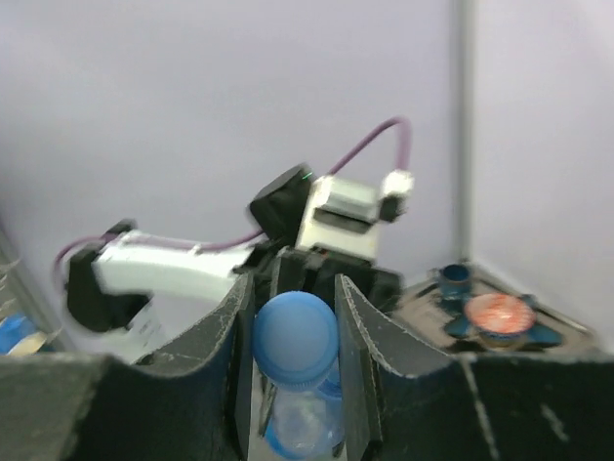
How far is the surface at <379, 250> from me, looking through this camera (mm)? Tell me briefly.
In this image, the depth of the surface at <379, 250> is roughly 1004mm.
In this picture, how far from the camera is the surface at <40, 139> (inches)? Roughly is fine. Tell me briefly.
The camera sees the surface at <40, 139> at a depth of 26in.
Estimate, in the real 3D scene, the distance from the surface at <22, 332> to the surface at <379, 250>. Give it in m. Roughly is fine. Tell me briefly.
Between the surface at <22, 332> and the surface at <379, 250>, the distance is 0.93m.
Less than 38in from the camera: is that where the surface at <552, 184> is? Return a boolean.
True
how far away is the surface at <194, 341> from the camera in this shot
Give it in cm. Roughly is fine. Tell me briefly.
The distance between the lens and the surface at <194, 341> is 8cm.
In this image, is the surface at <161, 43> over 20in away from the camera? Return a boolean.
True
